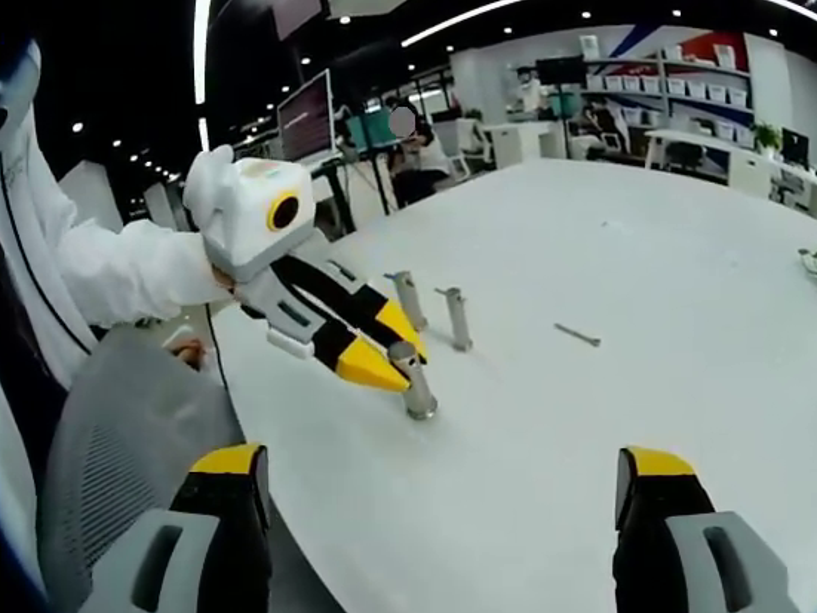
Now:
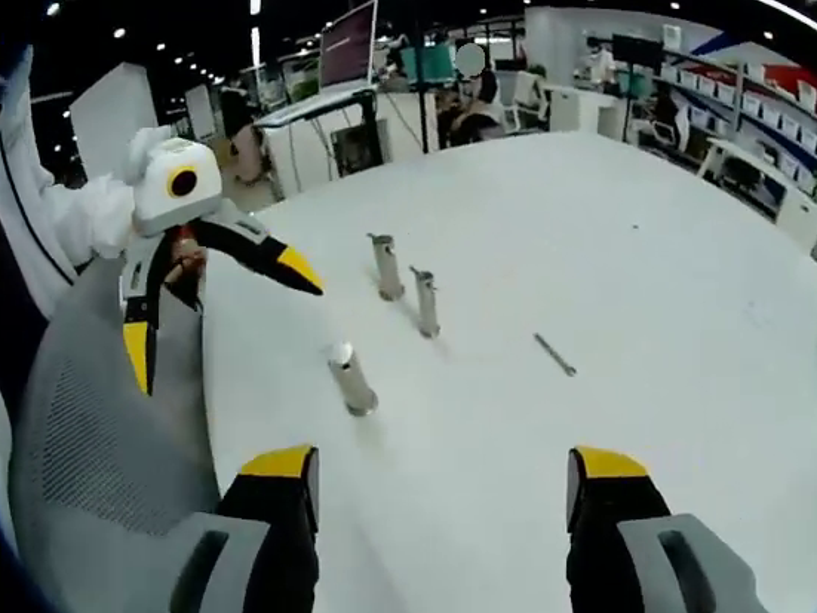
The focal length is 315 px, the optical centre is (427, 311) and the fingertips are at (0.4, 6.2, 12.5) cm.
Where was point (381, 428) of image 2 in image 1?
[445, 427]
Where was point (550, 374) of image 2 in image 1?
[578, 351]
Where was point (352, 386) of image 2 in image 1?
[413, 392]
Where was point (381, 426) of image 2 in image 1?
[445, 426]
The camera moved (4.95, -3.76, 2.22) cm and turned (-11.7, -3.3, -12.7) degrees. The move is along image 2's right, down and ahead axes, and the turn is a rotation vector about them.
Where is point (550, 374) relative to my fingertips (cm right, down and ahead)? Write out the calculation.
Same point in image 1: (578, 351)
Lens distortion: small
With the camera's turn undone = (578, 351) rotated by (11.7, 3.3, 12.7) degrees = (593, 322)
Disparity in y = 322 - 374 = -52 px
Pixels from centre = 322 - 311 = 11 px
Depth = (focal length · move down - pixels from centre · move ahead) / disparity = (315 · (-3.76) - 11 · 2.22) / (-52) = (-1184.4 - 24.42) / (-52) = -1208.82 / (-52) = 23.2 cm
Right of the camera ≈ 9.7 cm
Down from the camera ≈ 4.9 cm
Offset = (right, down, depth) - fingertips = (9.7, 4.9, 23.2) - (0.4, 6.2, 12.5) = (9.3, -1.3, 10.7) cm
Between the fingers? no
